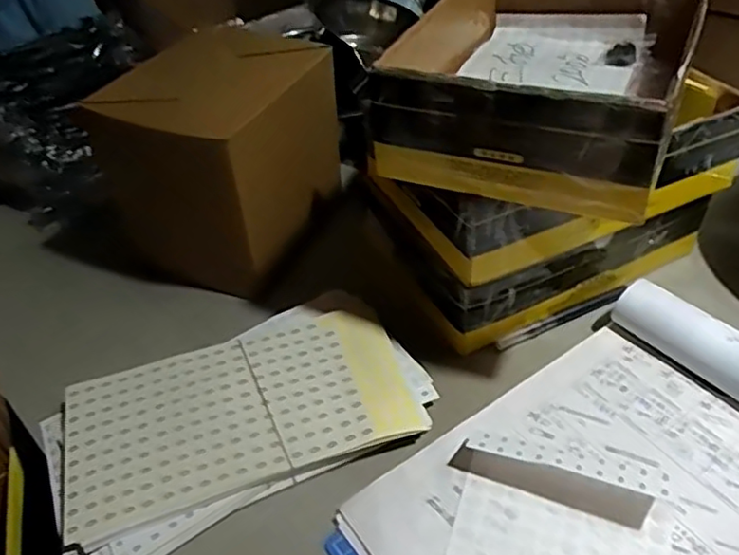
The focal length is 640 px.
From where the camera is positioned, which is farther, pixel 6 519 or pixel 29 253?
pixel 29 253

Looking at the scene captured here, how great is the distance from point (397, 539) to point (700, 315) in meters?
0.267

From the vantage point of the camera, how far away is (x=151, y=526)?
1.270ft

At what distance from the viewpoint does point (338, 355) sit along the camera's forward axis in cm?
47.4

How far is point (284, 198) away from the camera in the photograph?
56.0 cm

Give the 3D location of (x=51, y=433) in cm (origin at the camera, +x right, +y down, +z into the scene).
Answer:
(-22.7, 11.1, 45.4)

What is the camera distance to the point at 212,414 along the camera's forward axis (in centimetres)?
43.7

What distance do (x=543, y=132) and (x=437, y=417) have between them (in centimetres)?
21.1

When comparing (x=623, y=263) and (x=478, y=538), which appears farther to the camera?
(x=623, y=263)

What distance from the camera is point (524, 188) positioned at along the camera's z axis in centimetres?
38.0

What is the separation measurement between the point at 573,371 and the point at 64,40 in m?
0.516

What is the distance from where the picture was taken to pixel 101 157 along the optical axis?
0.631 m

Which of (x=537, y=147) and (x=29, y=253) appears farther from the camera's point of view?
(x=29, y=253)

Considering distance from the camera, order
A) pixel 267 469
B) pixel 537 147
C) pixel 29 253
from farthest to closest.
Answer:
1. pixel 29 253
2. pixel 267 469
3. pixel 537 147

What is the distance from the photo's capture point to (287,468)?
41.1 centimetres

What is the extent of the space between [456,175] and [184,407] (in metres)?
0.244

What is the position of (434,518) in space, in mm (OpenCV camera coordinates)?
(40, 149, 394)

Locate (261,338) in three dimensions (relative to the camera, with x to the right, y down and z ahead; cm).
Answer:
(-8.3, 4.6, 48.5)

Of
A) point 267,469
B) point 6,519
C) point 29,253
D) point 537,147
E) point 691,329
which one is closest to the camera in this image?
point 537,147

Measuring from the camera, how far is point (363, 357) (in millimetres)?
471

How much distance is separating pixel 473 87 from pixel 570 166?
7.0 centimetres

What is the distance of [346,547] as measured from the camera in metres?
0.387

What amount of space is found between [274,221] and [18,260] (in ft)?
0.872
